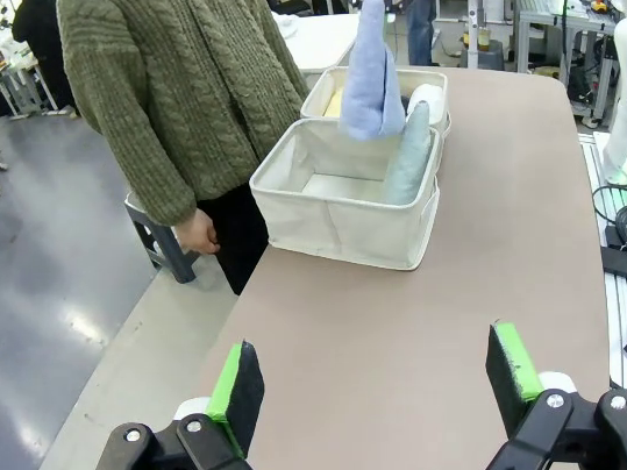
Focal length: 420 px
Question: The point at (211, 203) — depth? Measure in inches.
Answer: Maybe 34.4 inches.

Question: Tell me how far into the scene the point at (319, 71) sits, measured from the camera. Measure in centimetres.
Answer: Roughly 130.4 centimetres from the viewpoint.

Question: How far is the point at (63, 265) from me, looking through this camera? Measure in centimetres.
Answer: Around 220.8 centimetres.

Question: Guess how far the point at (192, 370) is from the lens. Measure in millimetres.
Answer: 1606 millimetres, roughly.

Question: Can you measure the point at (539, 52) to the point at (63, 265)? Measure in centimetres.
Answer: 360.0 centimetres

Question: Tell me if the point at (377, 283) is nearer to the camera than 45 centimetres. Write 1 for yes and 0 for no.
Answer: 0

